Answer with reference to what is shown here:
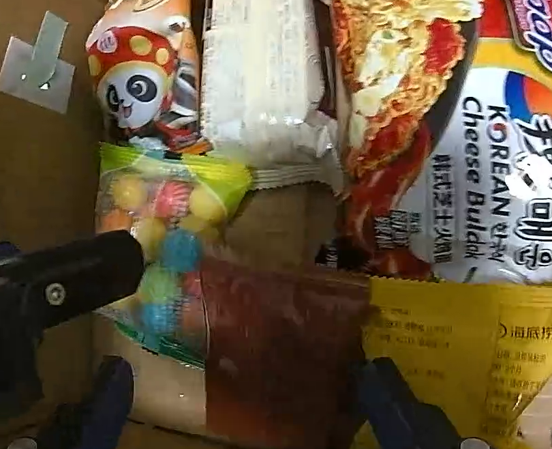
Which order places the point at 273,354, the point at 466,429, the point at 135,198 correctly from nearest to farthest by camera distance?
1. the point at 466,429
2. the point at 273,354
3. the point at 135,198

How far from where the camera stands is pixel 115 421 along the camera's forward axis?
3.39 inches

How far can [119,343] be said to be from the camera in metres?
0.18

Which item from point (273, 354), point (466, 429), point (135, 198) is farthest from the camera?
point (135, 198)

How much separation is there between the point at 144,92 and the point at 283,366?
0.12 meters

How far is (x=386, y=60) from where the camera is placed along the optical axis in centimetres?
13.5

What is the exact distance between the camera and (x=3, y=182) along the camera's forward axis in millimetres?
141

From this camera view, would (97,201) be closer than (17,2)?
No

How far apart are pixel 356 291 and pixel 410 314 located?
18 mm

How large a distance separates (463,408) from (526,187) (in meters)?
0.07

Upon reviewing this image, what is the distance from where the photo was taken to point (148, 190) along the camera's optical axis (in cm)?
17.0

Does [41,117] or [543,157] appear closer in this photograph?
[543,157]

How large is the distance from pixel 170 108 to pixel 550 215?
0.14m

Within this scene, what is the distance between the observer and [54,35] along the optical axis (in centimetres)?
15.7

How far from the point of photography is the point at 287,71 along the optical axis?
0.478ft

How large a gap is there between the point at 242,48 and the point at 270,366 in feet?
0.39

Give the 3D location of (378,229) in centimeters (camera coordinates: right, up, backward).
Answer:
(3.4, -0.1, -13.8)

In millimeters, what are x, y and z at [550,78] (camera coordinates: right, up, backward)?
(95, 51, -116)

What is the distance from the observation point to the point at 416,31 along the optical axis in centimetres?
13.4

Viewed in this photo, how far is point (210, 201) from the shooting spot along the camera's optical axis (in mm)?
161

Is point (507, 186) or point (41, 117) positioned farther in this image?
point (41, 117)

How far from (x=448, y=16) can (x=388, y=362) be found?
119mm

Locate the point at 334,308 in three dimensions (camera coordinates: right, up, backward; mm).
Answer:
(18, -26, -128)
